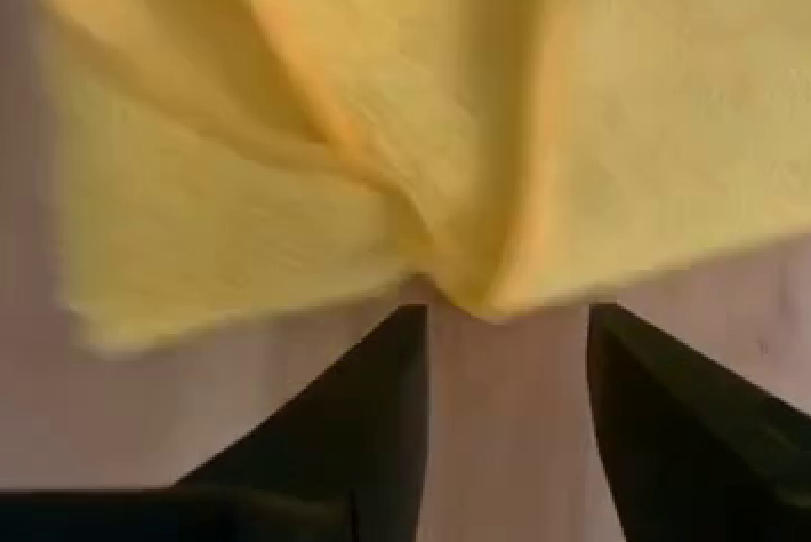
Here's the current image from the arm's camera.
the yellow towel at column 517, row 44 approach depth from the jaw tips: 49 mm
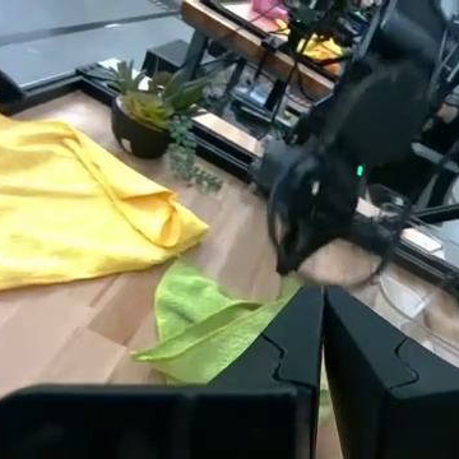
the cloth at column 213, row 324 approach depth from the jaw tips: 236 mm
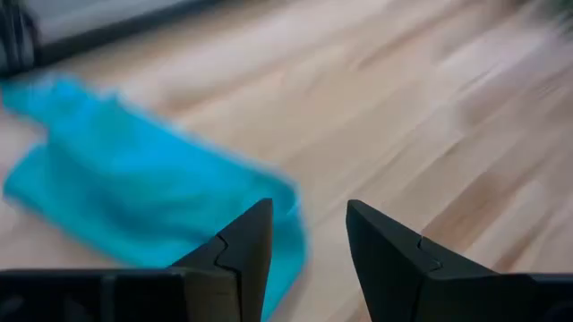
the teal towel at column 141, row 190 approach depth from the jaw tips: 110 mm
